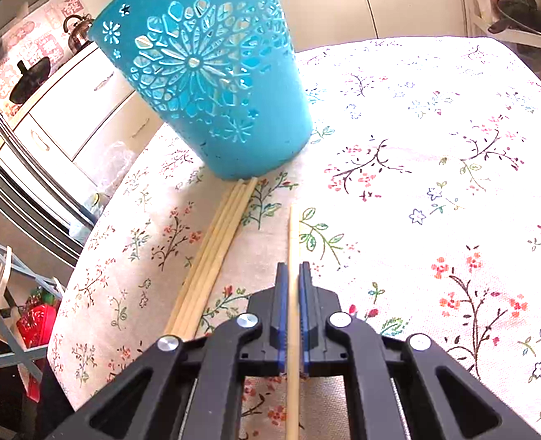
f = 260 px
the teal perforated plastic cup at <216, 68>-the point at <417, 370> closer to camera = The point at <417, 370>.
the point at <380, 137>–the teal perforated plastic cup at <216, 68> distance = 0.12 meters.
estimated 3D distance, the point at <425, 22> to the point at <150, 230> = 1.05 meters.
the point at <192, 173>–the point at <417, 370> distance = 0.23 meters.
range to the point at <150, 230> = 0.21 meters.
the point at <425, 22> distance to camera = 0.58 meters.
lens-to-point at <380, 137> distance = 0.16 meters.
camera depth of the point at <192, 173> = 0.24 meters.
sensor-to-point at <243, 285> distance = 0.14 meters.
